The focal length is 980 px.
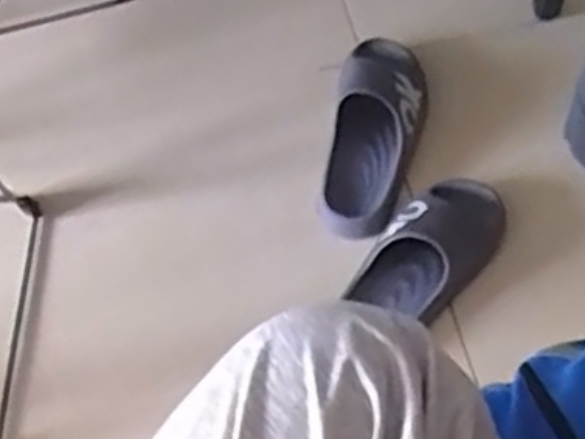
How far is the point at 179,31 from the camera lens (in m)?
1.31

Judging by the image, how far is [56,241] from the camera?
3.888ft

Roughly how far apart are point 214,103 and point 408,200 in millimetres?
295

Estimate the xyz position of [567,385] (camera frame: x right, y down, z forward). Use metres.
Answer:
(0.162, 0.098, 0.568)

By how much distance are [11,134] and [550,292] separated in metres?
0.69

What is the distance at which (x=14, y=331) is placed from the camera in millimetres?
1139

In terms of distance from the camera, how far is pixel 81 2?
4.358 ft

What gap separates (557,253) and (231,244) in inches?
15.23

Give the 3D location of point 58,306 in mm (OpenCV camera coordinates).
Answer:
(-270, 101, 1151)

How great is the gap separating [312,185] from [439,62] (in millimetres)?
241

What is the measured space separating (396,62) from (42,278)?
1.638 feet

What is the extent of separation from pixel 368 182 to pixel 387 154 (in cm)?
4.0

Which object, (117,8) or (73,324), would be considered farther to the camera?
(117,8)

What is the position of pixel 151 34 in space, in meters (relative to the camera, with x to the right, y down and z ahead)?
(-0.186, -0.244, 1.313)

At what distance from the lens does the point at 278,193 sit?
46.77 inches

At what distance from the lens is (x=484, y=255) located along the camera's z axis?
1135 millimetres

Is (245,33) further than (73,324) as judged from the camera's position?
Yes

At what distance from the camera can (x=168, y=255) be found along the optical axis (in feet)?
3.87

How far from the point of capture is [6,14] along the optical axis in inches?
51.93

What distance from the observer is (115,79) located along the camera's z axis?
4.222 feet
